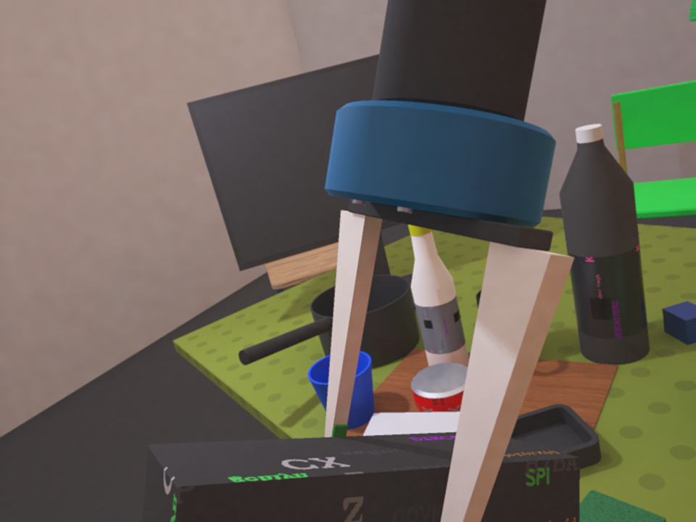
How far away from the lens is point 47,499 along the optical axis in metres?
2.184

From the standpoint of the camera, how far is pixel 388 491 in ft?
0.667

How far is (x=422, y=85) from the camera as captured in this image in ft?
0.615

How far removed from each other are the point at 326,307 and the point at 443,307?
28.2 centimetres

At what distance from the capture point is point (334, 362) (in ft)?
0.875

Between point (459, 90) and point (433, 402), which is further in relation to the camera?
point (433, 402)

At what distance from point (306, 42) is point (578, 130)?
4188 mm

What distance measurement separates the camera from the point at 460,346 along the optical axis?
0.839 m

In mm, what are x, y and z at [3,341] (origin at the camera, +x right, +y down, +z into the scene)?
(-1634, 380, 2796)

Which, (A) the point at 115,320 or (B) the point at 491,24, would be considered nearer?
(B) the point at 491,24

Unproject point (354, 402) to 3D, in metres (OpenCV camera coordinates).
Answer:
(0.009, 0.184, 0.768)

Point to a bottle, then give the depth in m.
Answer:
(604, 254), 0.734 m

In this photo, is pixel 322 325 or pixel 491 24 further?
pixel 322 325

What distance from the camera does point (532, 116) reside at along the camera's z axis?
152.61 inches

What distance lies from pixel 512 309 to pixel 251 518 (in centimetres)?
10.2

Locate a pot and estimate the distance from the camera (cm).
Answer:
(380,330), 91.2 cm

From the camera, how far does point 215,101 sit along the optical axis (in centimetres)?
102.0

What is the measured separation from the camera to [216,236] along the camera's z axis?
389.5cm

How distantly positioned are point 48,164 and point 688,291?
2.965m
